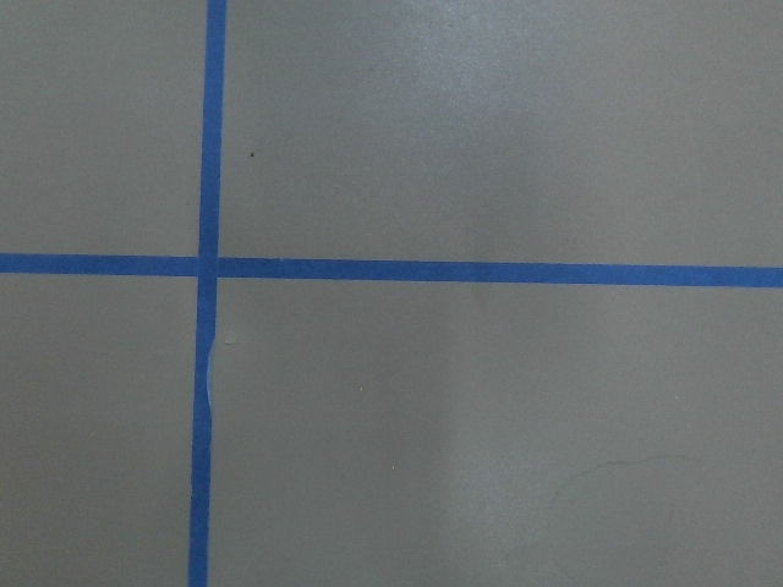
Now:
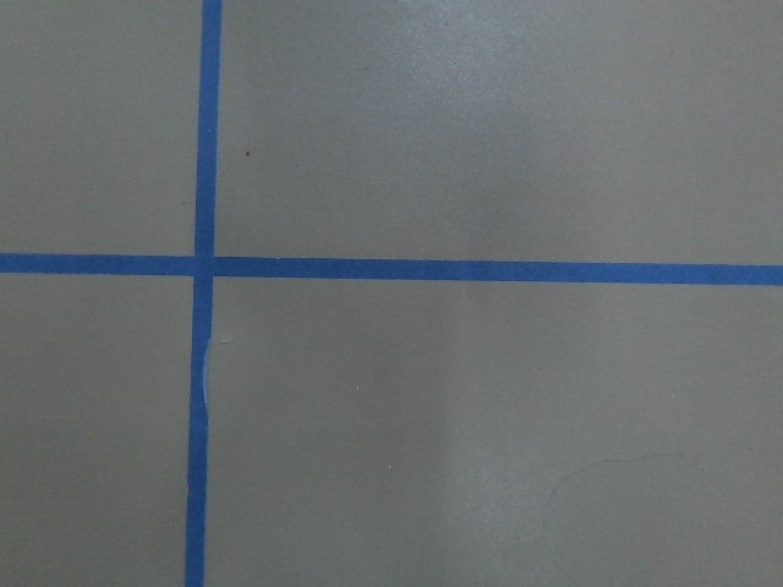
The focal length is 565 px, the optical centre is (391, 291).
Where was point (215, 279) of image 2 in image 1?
[220, 280]
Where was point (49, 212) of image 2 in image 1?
[54, 212]
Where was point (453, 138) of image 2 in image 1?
[457, 140]
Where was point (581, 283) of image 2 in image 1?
[585, 284]
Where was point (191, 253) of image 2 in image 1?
[195, 254]
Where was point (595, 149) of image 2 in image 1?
[599, 151]
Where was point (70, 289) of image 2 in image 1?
[74, 289]
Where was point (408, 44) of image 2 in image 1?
[412, 45]
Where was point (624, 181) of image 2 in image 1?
[628, 183]
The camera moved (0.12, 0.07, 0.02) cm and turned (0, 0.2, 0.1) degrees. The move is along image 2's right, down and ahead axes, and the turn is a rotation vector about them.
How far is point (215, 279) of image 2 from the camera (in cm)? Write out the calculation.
Same point in image 1: (220, 280)
Lens distortion: small
Corrected for the turn = (220, 280) rotated by (0, -0.2, -0.1) degrees = (218, 280)
Parallax in x = 218 − 215 = 3 px, too small to triangulate
Estimated depth ≈ 28.7 cm
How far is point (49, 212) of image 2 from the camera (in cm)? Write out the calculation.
Same point in image 1: (54, 212)
Lens distortion: small
Corrected for the turn = (54, 212) rotated by (0, -0.2, -0.1) degrees = (51, 212)
Parallax in x = 51 − 49 = 2 px, too small to triangulate
Estimated depth ≈ 29.0 cm
